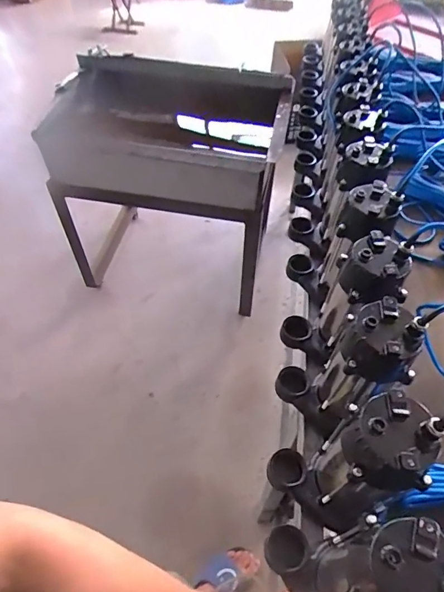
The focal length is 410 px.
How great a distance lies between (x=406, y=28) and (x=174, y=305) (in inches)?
52.05

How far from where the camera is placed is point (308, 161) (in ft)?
3.558

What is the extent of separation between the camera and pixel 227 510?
1398 mm

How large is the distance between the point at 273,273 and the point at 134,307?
0.647 meters

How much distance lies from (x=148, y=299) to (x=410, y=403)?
143.8cm

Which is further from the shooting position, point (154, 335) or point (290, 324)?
point (154, 335)

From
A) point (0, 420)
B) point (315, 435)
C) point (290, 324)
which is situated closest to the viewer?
point (315, 435)

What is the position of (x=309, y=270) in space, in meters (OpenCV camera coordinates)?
(0.177, -0.051, 0.829)

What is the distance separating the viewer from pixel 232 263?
1.746 metres

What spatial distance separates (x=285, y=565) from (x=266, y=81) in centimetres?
143.2

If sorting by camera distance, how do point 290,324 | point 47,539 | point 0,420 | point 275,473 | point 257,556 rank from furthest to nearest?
1. point 0,420
2. point 257,556
3. point 290,324
4. point 275,473
5. point 47,539

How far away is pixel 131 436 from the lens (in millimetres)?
1548

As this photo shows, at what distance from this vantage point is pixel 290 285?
178.4 cm

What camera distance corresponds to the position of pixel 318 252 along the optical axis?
91.5cm

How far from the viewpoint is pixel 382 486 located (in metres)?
0.453

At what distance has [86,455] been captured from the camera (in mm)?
1567

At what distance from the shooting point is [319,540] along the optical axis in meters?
0.568

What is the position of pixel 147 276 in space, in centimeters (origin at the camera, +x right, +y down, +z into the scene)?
(-32.3, -8.6, 178.3)

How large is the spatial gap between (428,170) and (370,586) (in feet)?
3.414

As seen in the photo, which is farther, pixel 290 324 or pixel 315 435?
pixel 290 324

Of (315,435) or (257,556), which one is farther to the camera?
(257,556)

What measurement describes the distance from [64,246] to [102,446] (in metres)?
0.847

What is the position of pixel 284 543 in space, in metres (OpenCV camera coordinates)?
(0.083, 0.327, 0.541)
